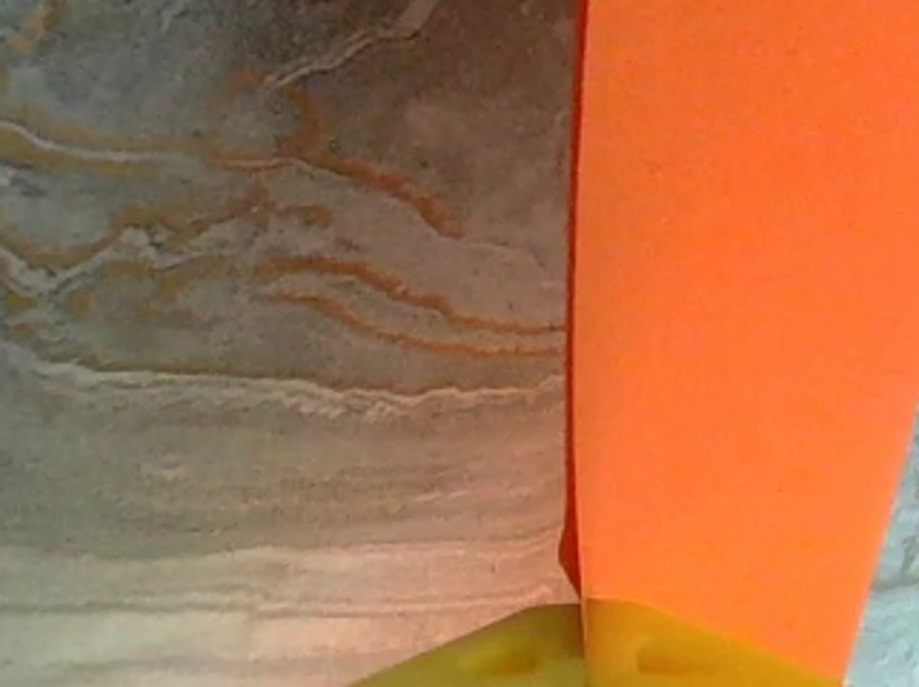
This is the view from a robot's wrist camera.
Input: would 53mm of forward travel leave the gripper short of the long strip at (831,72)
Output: No
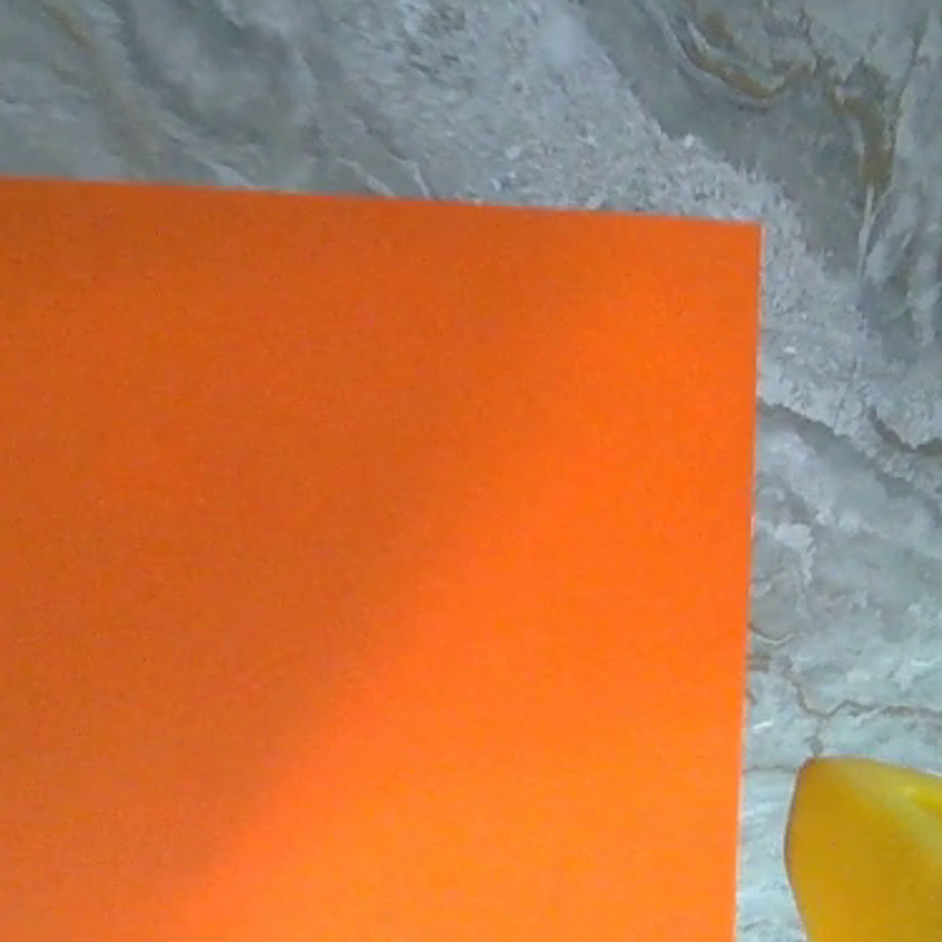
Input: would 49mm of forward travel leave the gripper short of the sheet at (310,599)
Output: Yes
